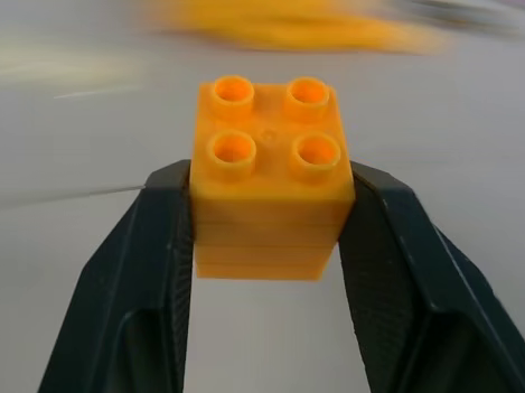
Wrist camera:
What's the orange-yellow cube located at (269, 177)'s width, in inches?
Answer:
Best guess: 1.2 inches.
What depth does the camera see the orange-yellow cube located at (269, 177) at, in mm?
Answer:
Looks like 84 millimetres.
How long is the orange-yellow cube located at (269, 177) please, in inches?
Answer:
Probably 1.8 inches.
